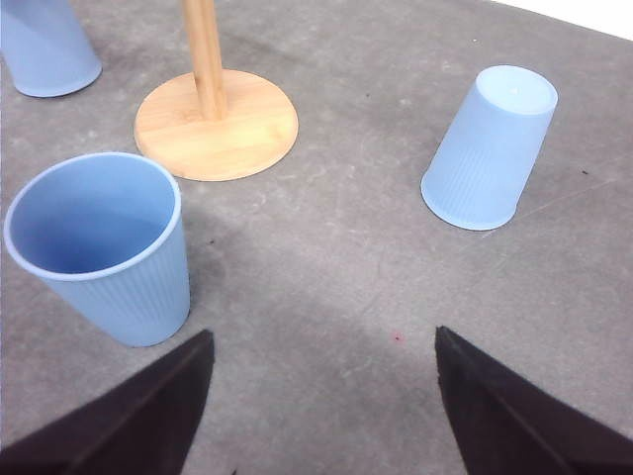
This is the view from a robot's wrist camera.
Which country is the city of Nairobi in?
Nairobi is in Kenya.
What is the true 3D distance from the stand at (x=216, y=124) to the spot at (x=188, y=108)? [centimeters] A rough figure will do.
About 4 cm
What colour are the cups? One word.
Blue
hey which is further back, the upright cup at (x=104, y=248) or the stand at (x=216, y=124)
The stand
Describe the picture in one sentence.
Three ribbed cups and a round wooden base with an upright post sit on a dull, speckled surface, with dark gripper fingers blurred in the foreground.
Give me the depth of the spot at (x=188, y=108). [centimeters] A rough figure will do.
About 42 cm
